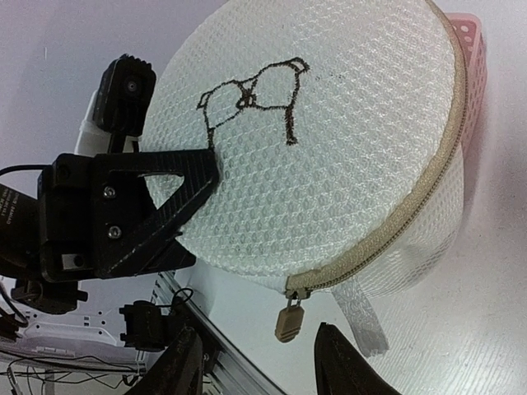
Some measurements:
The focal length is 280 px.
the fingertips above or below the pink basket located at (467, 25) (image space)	Below
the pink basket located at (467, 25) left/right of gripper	Right
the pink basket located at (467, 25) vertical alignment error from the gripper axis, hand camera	Up by 16.1 cm
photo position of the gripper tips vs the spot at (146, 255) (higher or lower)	Lower
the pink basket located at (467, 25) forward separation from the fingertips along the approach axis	18.9 cm
